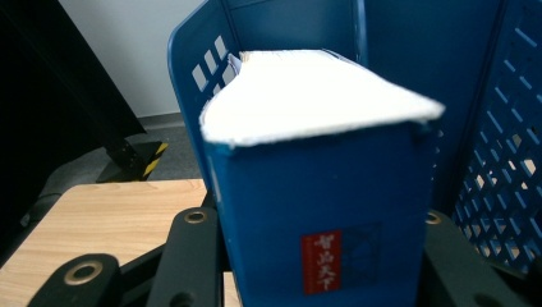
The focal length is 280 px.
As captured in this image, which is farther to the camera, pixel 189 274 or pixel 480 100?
pixel 480 100

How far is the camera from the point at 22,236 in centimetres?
136.7

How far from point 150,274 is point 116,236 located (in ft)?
1.340

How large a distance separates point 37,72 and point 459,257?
163.1cm

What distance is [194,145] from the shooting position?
14.0cm

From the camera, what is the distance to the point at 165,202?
443 millimetres

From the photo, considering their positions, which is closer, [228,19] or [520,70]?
[520,70]

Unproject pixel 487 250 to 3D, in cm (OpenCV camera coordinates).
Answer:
(15.8, 7.0, 20.0)

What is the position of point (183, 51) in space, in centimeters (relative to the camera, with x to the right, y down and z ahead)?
(-4.2, -5.0, 13.5)

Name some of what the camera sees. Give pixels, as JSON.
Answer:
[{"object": "blue book", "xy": [320, 211]}]

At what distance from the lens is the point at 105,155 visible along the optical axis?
168.7 centimetres

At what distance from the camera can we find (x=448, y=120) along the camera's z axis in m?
0.215

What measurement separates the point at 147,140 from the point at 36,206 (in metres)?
0.656

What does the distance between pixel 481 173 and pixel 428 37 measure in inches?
4.09

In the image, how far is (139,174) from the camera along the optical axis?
1498mm

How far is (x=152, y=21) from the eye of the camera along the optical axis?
1.317 meters

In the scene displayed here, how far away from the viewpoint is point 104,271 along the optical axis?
6.3 cm

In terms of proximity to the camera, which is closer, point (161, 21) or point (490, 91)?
point (490, 91)
